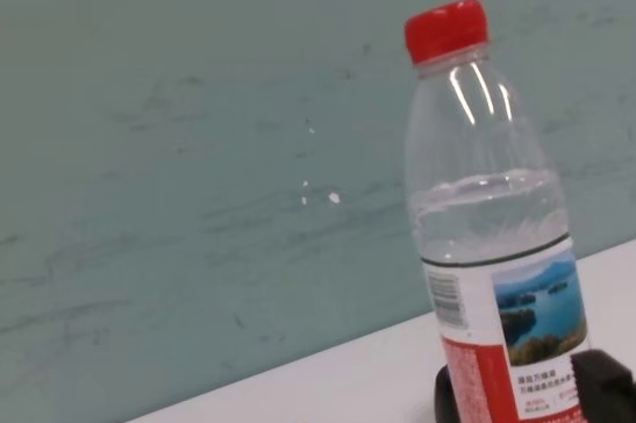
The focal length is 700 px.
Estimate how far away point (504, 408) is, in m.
0.30
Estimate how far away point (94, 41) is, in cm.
50.3
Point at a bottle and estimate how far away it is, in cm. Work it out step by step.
Position in the image: (485, 201)
Endpoints: (418, 248), (566, 219)
Size in the image = √((566 - 418)² + (248 - 219)²) = 151 px
True size ≈ 6.1 cm
Depth = focal length · true size / size in the image = 700 · 6.1 / 151 = 28.3 cm
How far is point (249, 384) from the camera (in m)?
0.57
